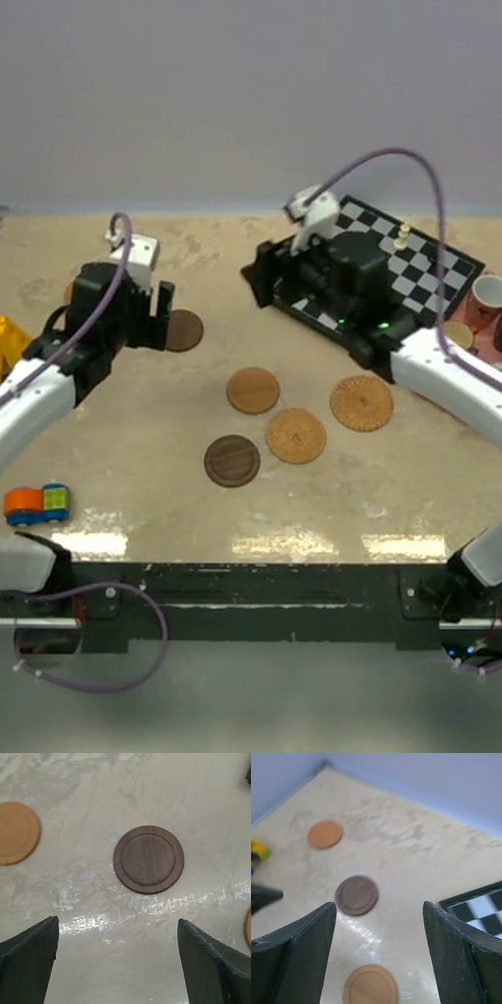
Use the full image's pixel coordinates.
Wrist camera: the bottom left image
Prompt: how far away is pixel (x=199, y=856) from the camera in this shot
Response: 31.8 centimeters

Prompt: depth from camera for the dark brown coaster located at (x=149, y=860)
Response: 31.9 centimeters

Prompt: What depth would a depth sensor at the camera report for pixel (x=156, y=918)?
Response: 30.7 centimeters

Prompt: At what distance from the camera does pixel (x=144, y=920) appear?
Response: 30.8 centimeters

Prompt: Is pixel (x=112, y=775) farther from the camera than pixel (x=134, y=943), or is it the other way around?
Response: pixel (x=112, y=775)

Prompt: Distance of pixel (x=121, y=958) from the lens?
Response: 30.1 centimeters

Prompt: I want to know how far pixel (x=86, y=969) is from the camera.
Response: 30.2 centimeters

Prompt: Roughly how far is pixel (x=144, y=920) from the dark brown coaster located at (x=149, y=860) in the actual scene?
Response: 7.7 centimeters

